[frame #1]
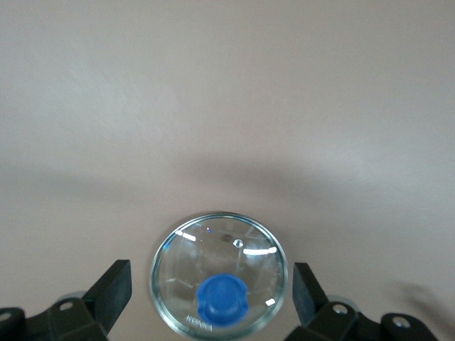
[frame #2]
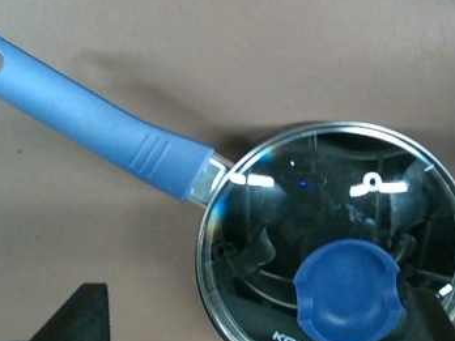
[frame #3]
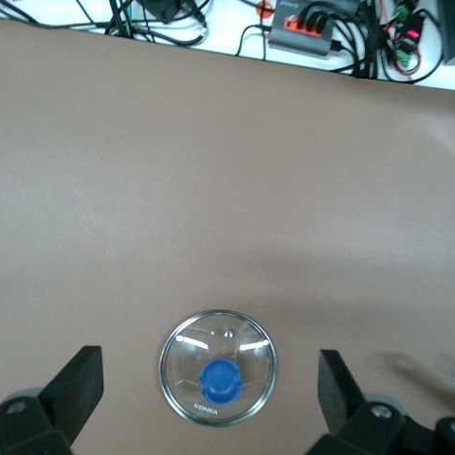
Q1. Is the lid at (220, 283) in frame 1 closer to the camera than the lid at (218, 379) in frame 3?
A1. Yes

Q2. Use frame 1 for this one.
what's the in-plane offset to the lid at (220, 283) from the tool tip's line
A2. Right 0.0 centimetres and down 6.9 centimetres

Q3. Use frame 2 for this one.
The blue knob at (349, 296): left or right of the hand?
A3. Right

